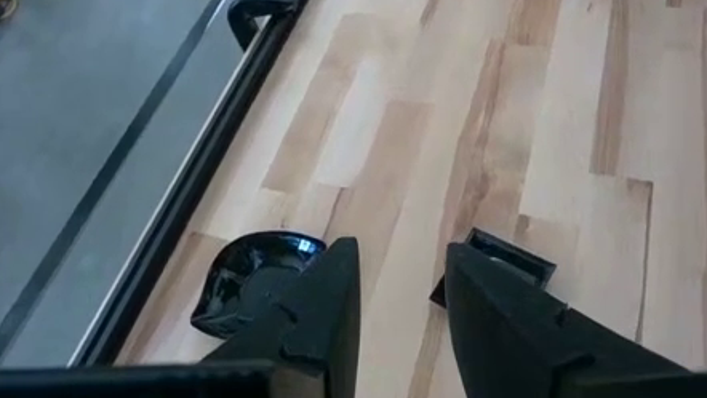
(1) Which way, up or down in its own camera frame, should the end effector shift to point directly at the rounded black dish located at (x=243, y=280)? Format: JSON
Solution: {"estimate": "down"}
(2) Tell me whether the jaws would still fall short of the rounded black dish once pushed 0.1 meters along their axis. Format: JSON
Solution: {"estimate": true}
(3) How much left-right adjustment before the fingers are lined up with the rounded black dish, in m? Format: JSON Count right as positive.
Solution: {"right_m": -0.098}
